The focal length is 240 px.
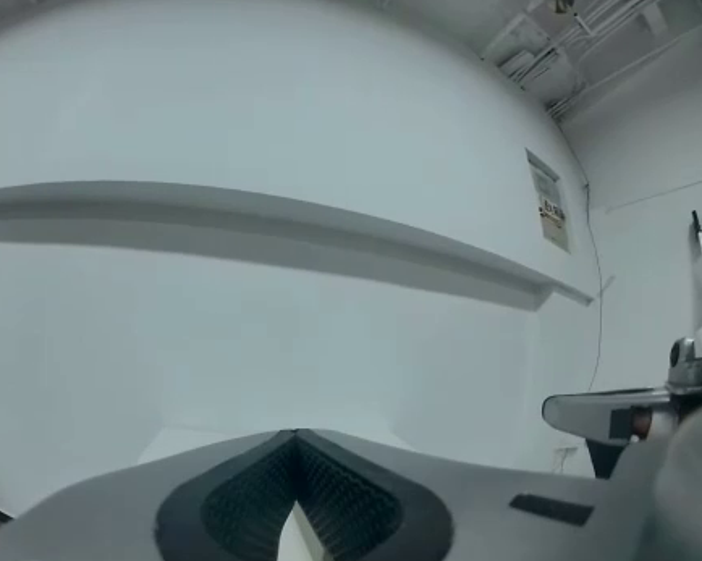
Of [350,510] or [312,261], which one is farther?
[312,261]

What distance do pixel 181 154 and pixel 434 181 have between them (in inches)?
34.31

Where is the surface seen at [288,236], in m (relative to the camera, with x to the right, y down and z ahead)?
(-0.209, -0.154, 0.819)

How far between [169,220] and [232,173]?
282 mm

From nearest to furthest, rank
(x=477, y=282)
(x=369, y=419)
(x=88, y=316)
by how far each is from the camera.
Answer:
(x=88, y=316), (x=369, y=419), (x=477, y=282)

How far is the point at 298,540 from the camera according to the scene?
0.282m

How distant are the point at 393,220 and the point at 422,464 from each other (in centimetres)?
79.6

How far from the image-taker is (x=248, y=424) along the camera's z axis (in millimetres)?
652

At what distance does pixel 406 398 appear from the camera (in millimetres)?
906

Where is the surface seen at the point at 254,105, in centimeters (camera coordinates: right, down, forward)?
(-28.9, -60.0, 70.1)

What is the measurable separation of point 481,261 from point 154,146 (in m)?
1.316

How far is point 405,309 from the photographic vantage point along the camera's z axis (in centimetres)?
96.1

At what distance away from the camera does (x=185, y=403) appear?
0.583 metres

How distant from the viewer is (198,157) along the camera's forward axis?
599 mm

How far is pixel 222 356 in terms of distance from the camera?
2.170ft

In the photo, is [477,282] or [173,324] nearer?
[173,324]

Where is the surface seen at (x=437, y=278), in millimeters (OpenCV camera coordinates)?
(369, -11, 1056)

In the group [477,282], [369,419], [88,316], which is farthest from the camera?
[477,282]

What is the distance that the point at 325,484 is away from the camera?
2.86 inches

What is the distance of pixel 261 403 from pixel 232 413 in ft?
0.333

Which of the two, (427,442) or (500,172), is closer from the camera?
(427,442)

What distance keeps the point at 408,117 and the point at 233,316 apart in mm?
1040

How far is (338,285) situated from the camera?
0.863 metres
